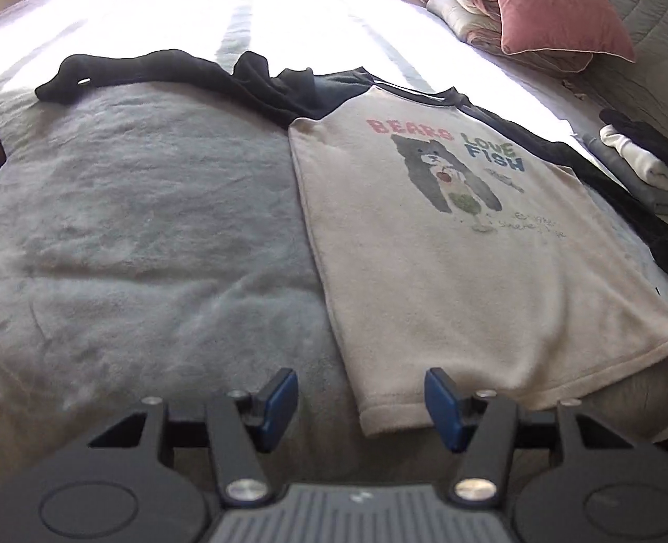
What depth would a depth sensor at the camera report for the spot at (191, 309)? Measure in cm. Round it. Number only.
20
For the log: distance between the spot at (433, 171) and the spot at (100, 153)? Measure in cm. Round it. Number only.
30
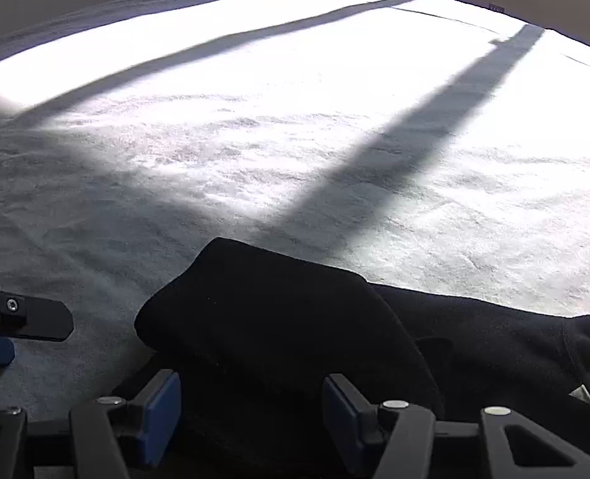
What depth would a depth sensor at the camera report for the spot at (259, 303)? Measure in cm. Round it. Number only.
22
For the log: distance between the spot at (560, 214) and the spot at (532, 112)? Measure in cm. Round it. Number only.
24
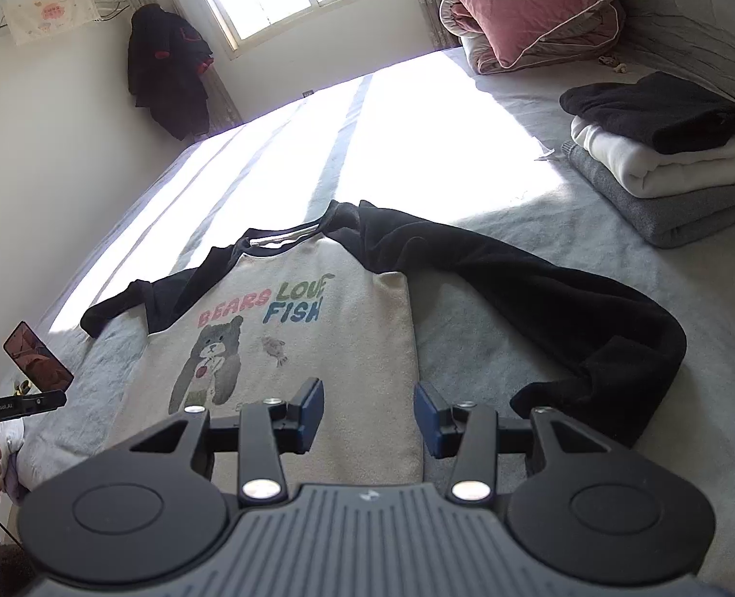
What depth would a depth sensor at the camera report for the spot at (93, 226)? Measure in cm. Round it. Number only.
157
For the log: distance between the spot at (93, 226) and the spot at (609, 528)? Measure in cm. Round it. Number only.
225
